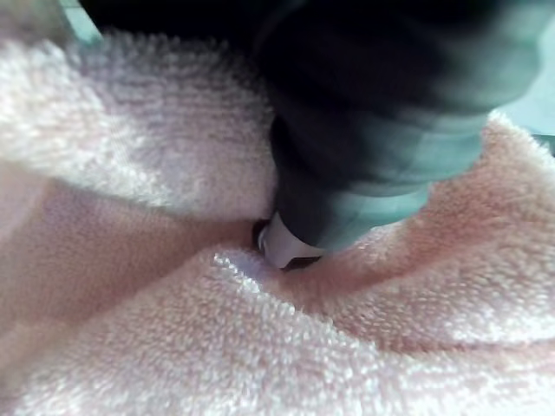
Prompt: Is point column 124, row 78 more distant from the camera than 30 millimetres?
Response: Yes

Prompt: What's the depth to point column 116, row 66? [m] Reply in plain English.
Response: Along the camera's viewing axis, point column 116, row 66 is 0.082 metres out.

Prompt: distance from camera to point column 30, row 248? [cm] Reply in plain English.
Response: From the lens, point column 30, row 248 is about 10.7 centimetres away.

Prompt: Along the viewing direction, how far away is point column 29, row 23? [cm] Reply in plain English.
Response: Point column 29, row 23 sits 7.7 centimetres from the camera.

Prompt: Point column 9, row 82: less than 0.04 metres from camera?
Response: No

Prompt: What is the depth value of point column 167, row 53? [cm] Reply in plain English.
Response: From the viewpoint of this photo, point column 167, row 53 is 8.1 centimetres away.

